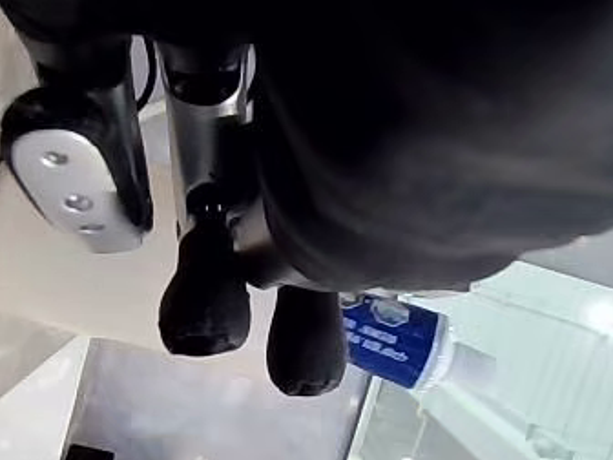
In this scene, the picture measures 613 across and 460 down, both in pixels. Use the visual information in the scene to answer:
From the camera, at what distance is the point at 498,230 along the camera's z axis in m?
0.069

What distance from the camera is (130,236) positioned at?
0.111 meters

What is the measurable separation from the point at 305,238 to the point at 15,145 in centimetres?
4.6

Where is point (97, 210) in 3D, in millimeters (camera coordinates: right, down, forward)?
(-39, -3, 100)

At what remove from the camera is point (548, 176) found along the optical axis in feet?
0.204

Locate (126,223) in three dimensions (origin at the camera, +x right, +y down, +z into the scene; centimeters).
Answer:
(-3.5, -0.1, 10.7)

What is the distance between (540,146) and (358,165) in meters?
0.019

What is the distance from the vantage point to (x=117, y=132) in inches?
3.53

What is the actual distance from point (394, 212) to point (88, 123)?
0.155 ft

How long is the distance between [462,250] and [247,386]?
62.4 centimetres

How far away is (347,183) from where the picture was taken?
0.066 m

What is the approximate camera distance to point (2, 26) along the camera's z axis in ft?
0.593

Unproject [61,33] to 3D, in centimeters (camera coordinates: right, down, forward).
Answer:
(-3.3, -2.6, 7.5)

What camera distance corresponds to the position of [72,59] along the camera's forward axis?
80mm

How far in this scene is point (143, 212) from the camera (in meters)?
0.110

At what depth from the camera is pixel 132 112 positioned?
0.310 ft
